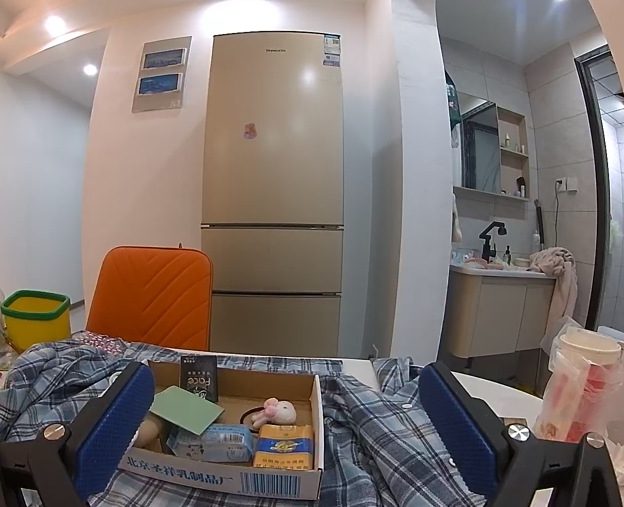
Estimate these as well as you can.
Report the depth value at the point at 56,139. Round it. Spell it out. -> eight feet
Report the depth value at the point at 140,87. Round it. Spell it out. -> five feet
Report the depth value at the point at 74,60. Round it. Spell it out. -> six feet
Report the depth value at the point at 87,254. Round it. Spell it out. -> five feet
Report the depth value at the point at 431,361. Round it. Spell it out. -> four feet
